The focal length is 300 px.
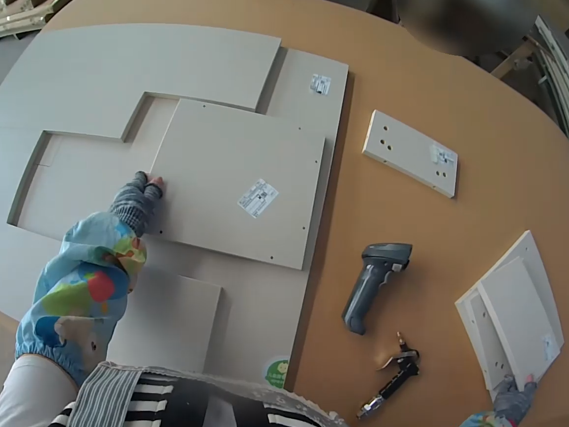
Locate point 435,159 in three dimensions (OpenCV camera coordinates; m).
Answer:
(0.332, -0.130, 0.601)

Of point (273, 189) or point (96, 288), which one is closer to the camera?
point (96, 288)

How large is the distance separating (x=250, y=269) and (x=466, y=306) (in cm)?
43.6

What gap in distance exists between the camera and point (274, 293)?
45.8 cm

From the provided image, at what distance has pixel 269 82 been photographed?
57.7cm

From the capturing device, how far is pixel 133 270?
0.346 meters

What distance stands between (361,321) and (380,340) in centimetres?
6.9

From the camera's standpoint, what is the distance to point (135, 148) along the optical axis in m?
0.502

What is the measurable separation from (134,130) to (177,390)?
0.482 m

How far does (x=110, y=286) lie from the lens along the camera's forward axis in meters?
0.309

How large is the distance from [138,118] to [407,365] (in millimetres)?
695

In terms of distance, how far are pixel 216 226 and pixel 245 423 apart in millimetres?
319

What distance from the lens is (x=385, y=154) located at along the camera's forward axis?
0.584m

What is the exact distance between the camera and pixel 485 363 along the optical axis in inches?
18.65

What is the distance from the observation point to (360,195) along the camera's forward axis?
553 millimetres

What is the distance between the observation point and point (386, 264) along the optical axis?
47.3 centimetres

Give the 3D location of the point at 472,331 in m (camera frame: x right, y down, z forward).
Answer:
(0.394, 0.231, 0.498)

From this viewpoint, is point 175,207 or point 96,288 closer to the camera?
point 96,288

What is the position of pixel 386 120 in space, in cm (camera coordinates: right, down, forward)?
(21.8, -20.8, 61.0)

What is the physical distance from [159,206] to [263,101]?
28.8 cm
